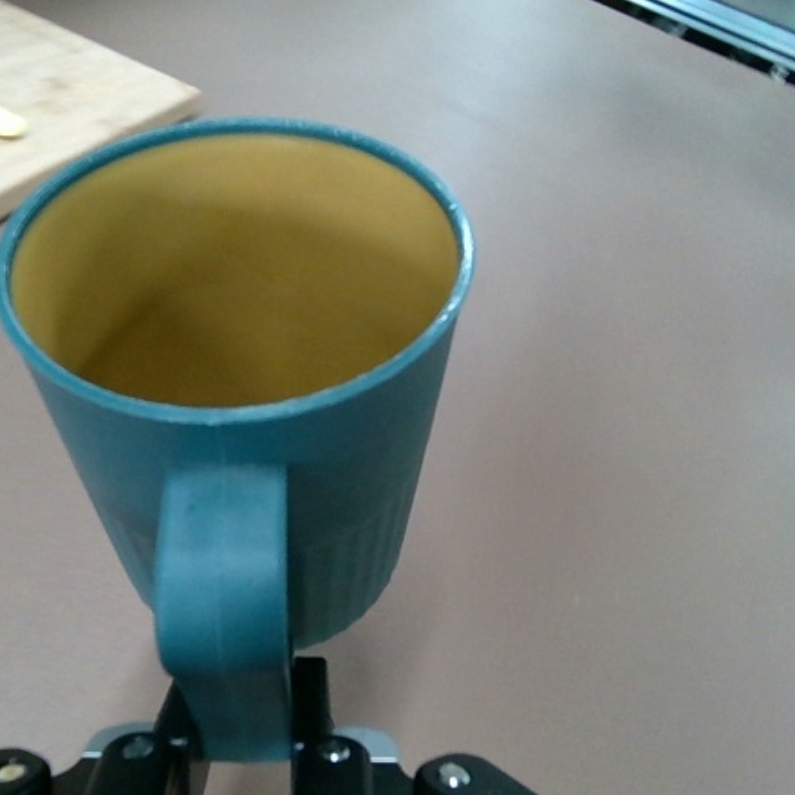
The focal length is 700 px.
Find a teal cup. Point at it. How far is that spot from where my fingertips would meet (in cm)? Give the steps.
Where the fingertips would meet: pixel (252, 697), depth ≈ 16.4 cm
Teal cup: pixel (228, 297), depth ≈ 16.2 cm
Forward = object depth - fingertip depth = 16.2 - 16.4 = -0.2 cm
Right of the fingertips ≈ -0.5 cm
Down from the fingertips ≈ -9.4 cm
Distance = √(forward² + right² + down²) = √((-0.2)² + (-0.5)² + (-9.4)²) = 9.4 cm
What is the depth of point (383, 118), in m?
0.586
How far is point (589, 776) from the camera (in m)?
0.235
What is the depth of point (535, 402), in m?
0.369
